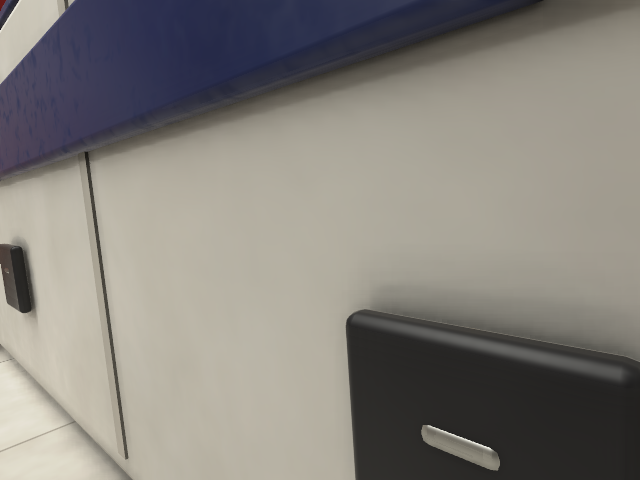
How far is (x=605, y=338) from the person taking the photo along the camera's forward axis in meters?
0.197

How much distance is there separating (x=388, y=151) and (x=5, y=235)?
123.3 centimetres

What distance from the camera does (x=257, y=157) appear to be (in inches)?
13.94

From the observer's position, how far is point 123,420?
2.207 feet

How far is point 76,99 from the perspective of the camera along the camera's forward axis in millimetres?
557

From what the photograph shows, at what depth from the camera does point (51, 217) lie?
80.0 centimetres

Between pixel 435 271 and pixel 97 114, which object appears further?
pixel 97 114

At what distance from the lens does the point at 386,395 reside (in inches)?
9.97

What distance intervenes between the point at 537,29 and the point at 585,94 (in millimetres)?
39

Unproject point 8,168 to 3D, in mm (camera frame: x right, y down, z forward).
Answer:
(-657, -151, 886)

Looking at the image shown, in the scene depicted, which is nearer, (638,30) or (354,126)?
(638,30)

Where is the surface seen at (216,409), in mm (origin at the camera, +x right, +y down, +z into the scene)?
(-113, 186, 460)

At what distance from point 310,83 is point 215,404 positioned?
0.350m

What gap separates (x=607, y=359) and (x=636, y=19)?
142 mm

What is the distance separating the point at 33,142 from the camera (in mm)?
726

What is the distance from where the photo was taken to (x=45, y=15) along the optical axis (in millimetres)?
671

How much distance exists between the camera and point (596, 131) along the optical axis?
0.617 ft

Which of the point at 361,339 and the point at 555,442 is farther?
the point at 361,339

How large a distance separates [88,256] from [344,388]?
54.5 centimetres

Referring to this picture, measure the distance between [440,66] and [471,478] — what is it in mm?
223

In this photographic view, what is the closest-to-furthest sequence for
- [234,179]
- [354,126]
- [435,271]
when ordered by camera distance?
[435,271] < [354,126] < [234,179]

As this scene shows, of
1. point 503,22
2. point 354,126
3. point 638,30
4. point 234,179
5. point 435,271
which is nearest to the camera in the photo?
point 638,30

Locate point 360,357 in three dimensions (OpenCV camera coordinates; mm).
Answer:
(25, 74, 264)
